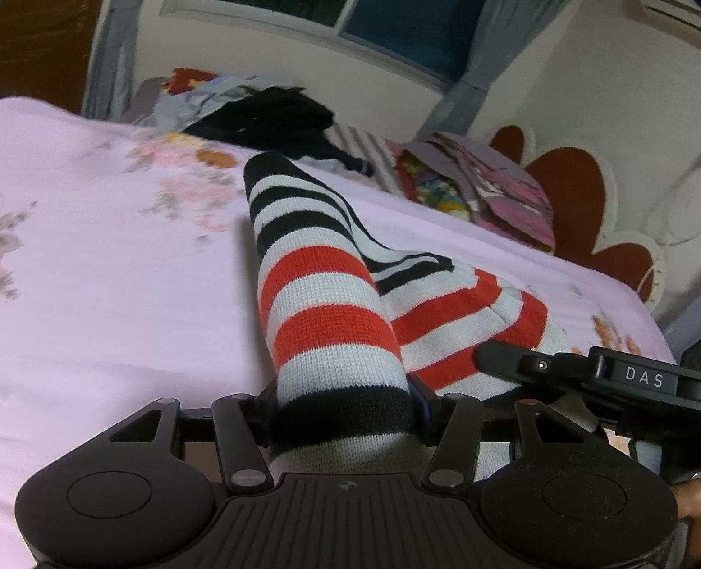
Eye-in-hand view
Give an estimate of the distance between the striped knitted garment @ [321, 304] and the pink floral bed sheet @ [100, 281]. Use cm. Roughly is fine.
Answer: 19 centimeters
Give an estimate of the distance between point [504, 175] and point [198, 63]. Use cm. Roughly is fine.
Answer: 147 centimeters
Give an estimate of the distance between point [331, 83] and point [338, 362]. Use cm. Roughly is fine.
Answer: 178 centimeters
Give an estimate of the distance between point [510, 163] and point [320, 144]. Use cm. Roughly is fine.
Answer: 80 centimeters
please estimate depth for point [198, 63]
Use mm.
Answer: 1259 millimeters
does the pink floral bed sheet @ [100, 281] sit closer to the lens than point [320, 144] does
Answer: yes
